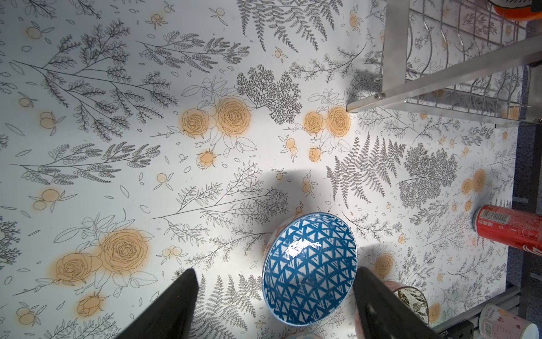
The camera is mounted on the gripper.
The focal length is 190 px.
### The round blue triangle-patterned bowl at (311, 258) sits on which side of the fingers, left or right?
right

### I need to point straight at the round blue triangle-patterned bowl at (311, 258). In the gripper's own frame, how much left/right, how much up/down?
5.1 centimetres to the right, 12.8 centimetres down

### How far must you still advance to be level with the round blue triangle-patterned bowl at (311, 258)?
approximately 11.5 centimetres

